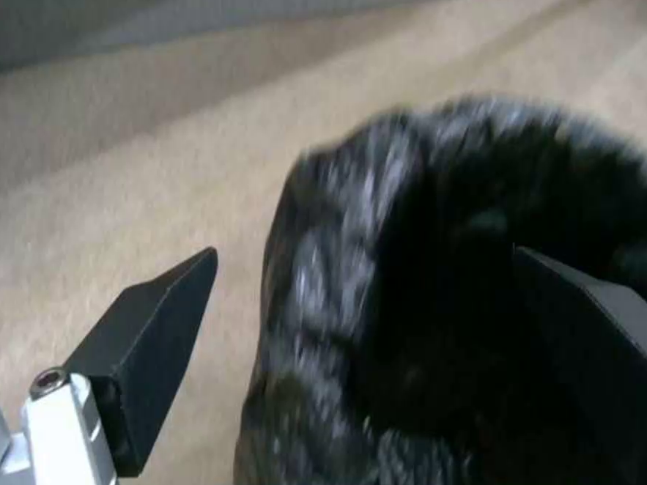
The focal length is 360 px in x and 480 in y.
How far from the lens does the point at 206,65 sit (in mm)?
533

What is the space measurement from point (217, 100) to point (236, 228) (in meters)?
0.16

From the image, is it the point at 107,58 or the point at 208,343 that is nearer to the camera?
the point at 208,343

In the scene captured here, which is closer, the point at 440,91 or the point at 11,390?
the point at 11,390

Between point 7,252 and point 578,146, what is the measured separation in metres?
0.48

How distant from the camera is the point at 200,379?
0.35 meters

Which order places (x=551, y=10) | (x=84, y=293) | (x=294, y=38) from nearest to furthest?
(x=84, y=293)
(x=294, y=38)
(x=551, y=10)

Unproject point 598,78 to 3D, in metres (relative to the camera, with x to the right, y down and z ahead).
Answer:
(0.636, -0.286, 0.810)

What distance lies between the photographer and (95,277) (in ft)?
1.21

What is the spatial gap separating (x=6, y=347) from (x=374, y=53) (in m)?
0.59

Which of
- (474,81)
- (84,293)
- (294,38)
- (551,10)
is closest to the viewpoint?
(84,293)

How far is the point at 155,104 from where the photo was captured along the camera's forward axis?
18.94 inches

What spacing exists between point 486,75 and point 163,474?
73.0 cm

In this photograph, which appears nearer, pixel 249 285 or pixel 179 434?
pixel 179 434

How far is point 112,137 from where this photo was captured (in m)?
0.44

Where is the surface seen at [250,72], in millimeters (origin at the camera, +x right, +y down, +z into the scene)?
(-111, -194, 549)

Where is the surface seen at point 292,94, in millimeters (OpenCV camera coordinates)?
(-47, -169, 550)

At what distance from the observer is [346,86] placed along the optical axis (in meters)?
0.59

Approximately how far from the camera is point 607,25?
94.5 cm

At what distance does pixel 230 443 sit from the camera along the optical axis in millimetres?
337

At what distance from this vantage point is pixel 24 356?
1.067 feet

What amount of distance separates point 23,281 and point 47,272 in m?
0.02

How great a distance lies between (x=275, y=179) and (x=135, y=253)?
0.18m
